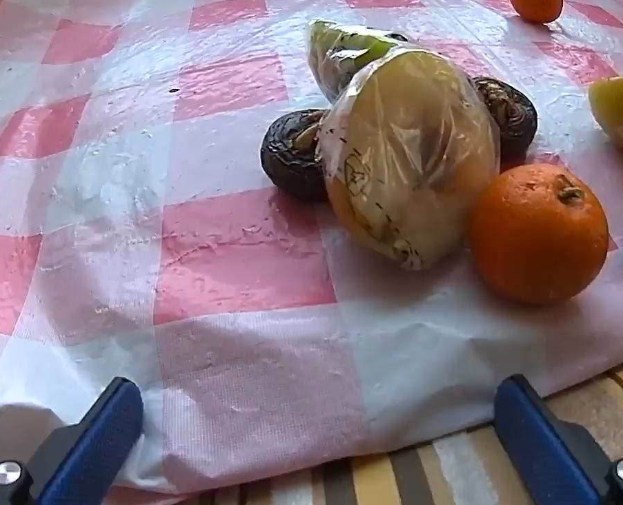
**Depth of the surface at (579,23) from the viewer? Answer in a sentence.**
I'd estimate 10.7 in.

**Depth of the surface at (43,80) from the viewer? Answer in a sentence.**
I'd estimate 9.2 in.

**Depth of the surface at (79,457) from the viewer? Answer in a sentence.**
I'd estimate 2.9 in.

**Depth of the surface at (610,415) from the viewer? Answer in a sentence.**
I'd estimate 3.9 in.

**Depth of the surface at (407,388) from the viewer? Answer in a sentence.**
I'd estimate 4.2 in.

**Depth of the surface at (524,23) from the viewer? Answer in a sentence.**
I'd estimate 10.2 in.

